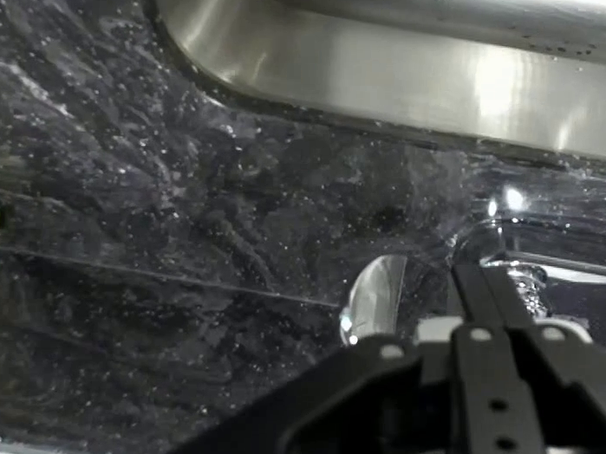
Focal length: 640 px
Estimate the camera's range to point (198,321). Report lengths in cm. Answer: Approximately 33.2 cm.
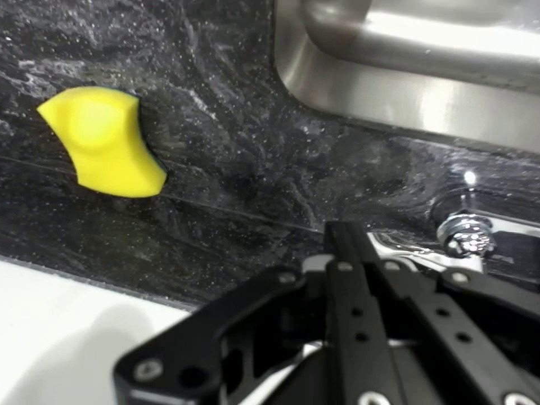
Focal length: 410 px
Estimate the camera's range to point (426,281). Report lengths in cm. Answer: Approximately 12.1 cm.
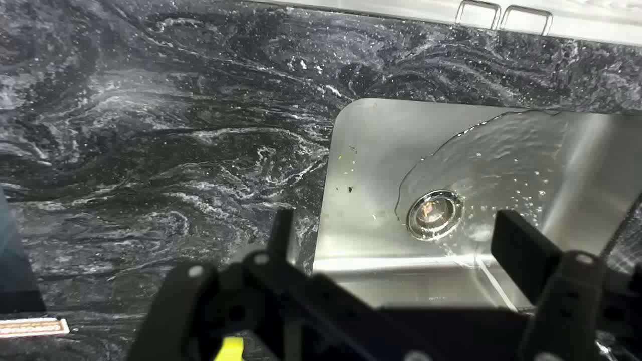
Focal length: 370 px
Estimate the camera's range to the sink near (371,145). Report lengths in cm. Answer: Approximately 61.6 cm.
